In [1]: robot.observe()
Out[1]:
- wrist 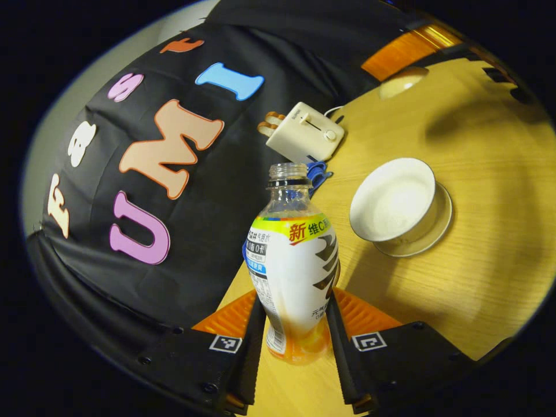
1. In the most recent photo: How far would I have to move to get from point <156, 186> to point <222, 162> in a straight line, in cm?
28.2
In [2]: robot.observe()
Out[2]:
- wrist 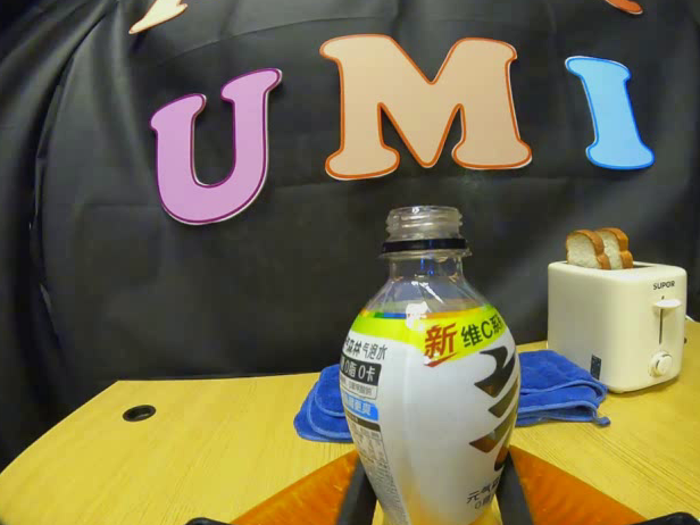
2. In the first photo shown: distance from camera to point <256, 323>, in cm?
8.8
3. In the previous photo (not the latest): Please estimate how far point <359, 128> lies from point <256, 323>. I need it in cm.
48.9
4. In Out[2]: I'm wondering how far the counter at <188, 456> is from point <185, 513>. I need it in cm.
10.7
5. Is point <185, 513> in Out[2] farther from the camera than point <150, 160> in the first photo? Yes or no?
No
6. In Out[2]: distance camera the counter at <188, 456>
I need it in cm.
32.4
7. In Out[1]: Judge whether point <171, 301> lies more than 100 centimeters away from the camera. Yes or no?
No
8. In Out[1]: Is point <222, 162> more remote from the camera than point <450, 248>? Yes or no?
Yes
